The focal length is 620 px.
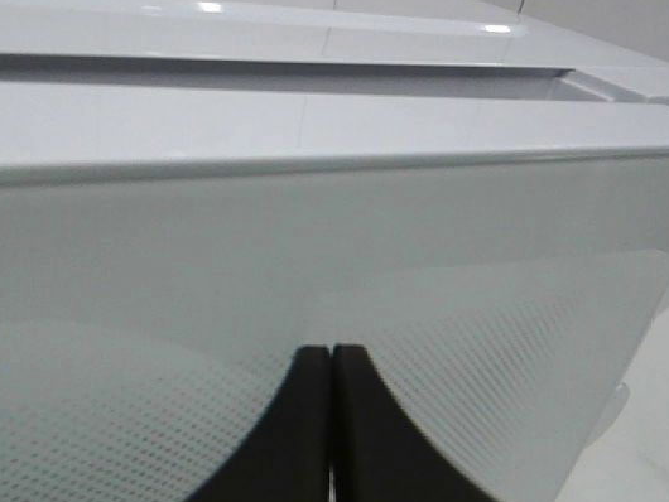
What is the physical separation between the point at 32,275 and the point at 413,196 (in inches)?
2.54

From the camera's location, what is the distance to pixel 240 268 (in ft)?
0.341

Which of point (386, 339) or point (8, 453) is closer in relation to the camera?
point (8, 453)

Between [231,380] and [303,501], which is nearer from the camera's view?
[303,501]

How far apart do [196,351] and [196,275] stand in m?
0.015

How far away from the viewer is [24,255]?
8.6 centimetres

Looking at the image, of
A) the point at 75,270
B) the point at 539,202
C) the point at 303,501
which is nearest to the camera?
the point at 303,501

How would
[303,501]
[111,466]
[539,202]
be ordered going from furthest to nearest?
[539,202] > [111,466] > [303,501]

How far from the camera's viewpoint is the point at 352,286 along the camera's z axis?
118 mm

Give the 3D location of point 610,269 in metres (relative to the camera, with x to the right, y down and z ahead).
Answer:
(0.069, 0.005, 0.158)

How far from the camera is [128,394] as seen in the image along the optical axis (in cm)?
10.5

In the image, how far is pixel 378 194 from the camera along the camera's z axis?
111mm

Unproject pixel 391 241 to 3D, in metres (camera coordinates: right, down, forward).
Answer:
(0.011, -0.002, 0.118)

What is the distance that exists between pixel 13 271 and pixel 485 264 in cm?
9.0

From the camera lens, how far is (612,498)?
377 mm

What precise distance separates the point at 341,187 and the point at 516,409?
0.094m

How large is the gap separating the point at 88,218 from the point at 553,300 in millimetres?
110

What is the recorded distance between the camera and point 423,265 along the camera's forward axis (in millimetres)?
125

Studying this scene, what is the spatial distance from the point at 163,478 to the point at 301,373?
0.121 ft

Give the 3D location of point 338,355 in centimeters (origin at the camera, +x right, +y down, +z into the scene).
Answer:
(0.1, 1.9, 11.2)

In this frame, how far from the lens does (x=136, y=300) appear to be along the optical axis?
3.84 inches

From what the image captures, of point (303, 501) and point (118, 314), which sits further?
point (118, 314)

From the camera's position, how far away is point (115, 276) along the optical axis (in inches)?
3.69
